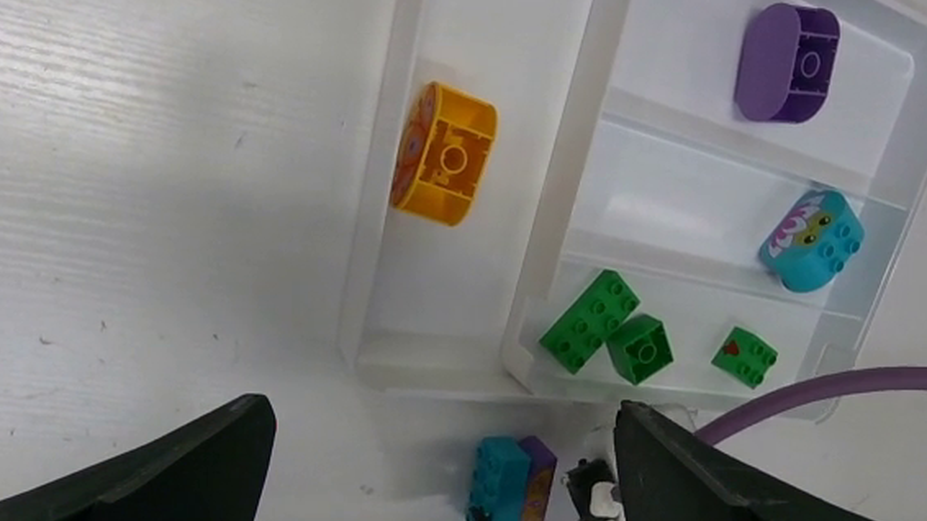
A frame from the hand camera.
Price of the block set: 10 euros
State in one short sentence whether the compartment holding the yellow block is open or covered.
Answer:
The compartment is open at the top.
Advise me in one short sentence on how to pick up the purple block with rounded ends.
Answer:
Grip it gently across its two opposite sides and lift it straight up out of the compartment.
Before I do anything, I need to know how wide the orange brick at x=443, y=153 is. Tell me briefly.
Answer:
4.2 cm, roughly.
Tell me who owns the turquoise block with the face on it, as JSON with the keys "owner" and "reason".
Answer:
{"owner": null, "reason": "The photo can't show who owns the block."}
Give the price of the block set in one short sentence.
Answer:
The block set costs 10 euros.
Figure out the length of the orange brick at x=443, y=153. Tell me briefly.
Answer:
I make the orange brick at x=443, y=153 about 6.1 cm.
